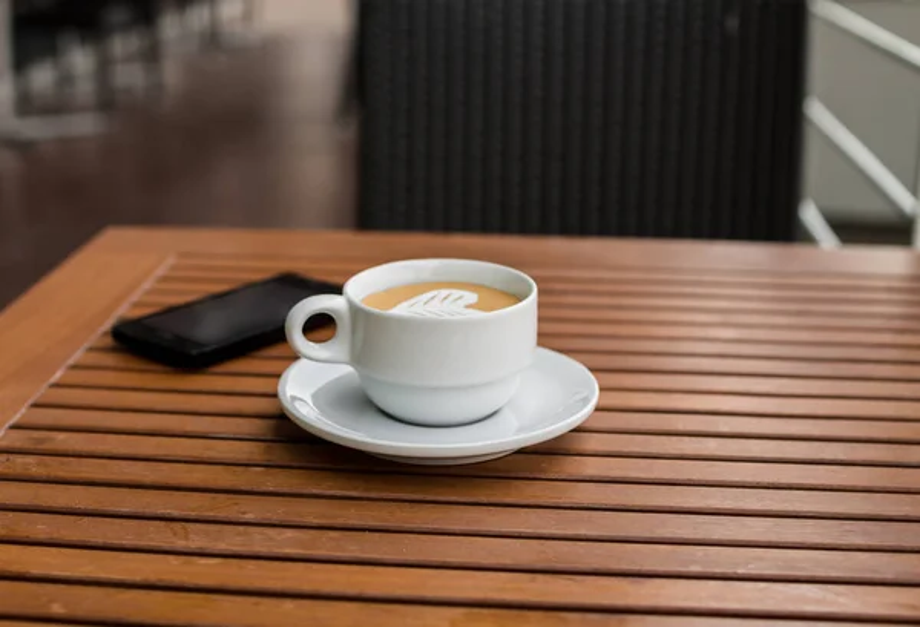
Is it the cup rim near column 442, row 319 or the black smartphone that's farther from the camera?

It would be the black smartphone.

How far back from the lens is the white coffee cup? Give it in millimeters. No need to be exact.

About 880 mm from the camera.

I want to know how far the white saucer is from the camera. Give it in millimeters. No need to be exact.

Its depth is about 864 mm.

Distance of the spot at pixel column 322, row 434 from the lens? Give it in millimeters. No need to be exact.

Roughly 887 mm from the viewpoint.

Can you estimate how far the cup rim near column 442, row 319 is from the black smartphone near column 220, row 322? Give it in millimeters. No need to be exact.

Around 211 mm.

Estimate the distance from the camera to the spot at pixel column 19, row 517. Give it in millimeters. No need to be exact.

Depth: 836 mm.

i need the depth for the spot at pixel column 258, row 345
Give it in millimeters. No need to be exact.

Roughly 1035 mm.

